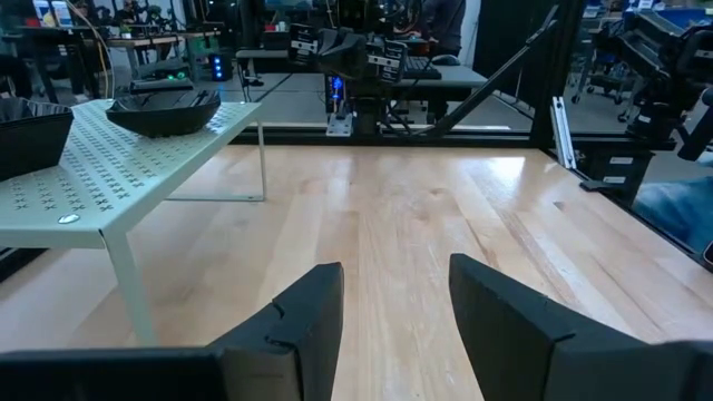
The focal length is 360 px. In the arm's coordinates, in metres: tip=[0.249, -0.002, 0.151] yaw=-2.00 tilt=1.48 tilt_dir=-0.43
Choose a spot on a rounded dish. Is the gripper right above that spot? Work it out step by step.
Rounded dish: at (164, 111)
Spot straight below the gripper: below the image
Error right in the image ≈ -0.171 m
Error up in the image ≈ 0.207 m
Image right, in the arm's axes = (cos(yaw), sin(yaw)) = (cos(-2.00), sin(-2.00)) = (-0.416, -0.909)
Image up, in the arm's axes = (-sin(yaw), cos(yaw)) = (0.909, -0.416)
Move = error right × image right + error up × image up = -0.171 × (-0.416, -0.909) + 0.207 × (0.909, -0.416) = (0.259, 0.069) m
Target = tip + move = (0.249, -0.002) + (0.259, 0.069) = (0.508, 0.067) m
Length of the move = √(0.259² + 0.069²) = 0.268 m
Lined up (within 0.02 m)? 0.268 ≥ 0.02, so no
